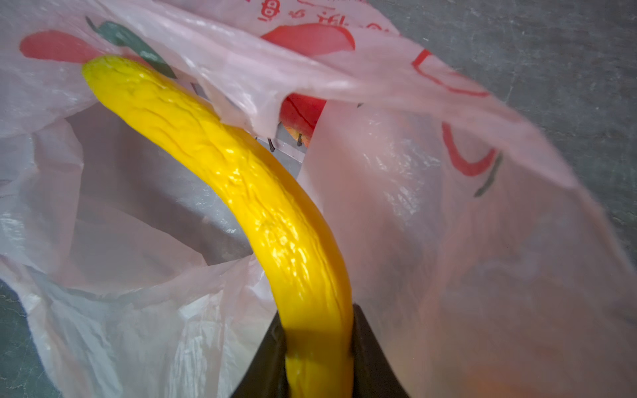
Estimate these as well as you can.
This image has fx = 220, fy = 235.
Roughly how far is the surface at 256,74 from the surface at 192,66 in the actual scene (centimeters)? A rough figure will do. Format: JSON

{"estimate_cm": 2}

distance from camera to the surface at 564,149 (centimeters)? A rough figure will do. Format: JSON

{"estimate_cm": 24}

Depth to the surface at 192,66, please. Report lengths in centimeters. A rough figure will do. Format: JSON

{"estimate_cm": 6}

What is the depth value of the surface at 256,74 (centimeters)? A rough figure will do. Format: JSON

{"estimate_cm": 6}

